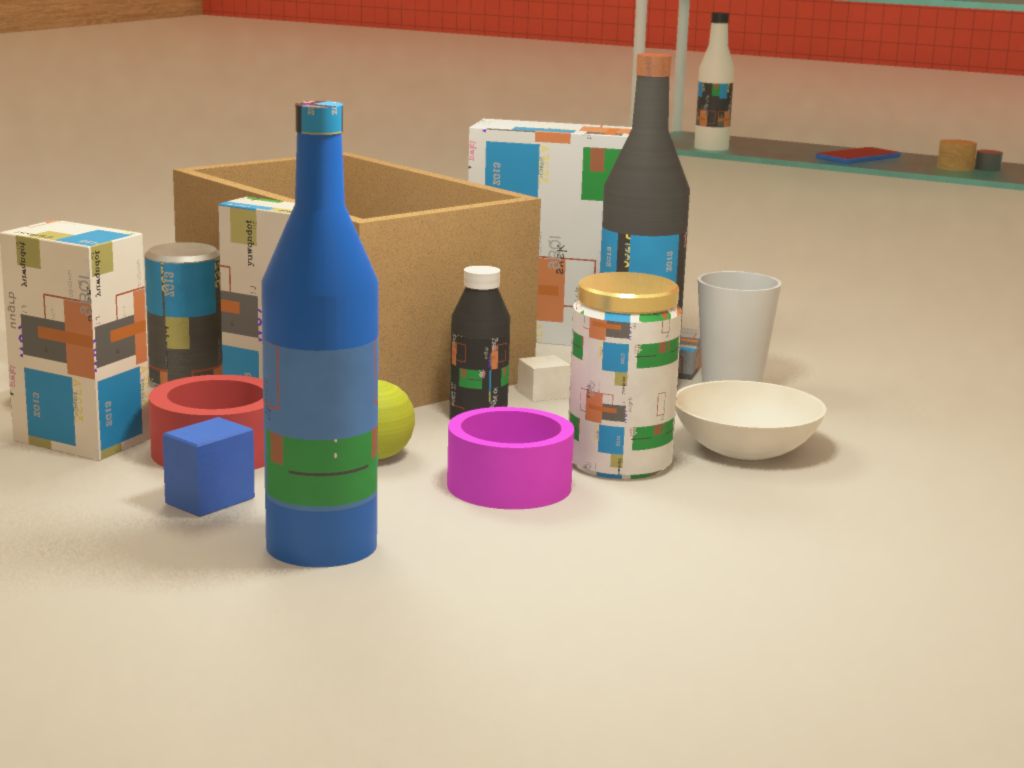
Measured from the camera, the farther of the can located at <183, 311> and the jar located at <624, 374> is the can.
The spot at <530, 399> appears at a camera distance of 1.4 m.
Looking through the camera, the block located at <543, 378> is about 1.4 m away.
Looking through the camera, the spot at <410, 209> is about 1.6 m away.
Between the spot at <136, 207> and the spot at <367, 266>, the object deeper in the scene is the spot at <136, 207>.
Comparing the spot at <512, 177> and the spot at <413, 266>, the smaller distance from the camera belongs to the spot at <413, 266>.
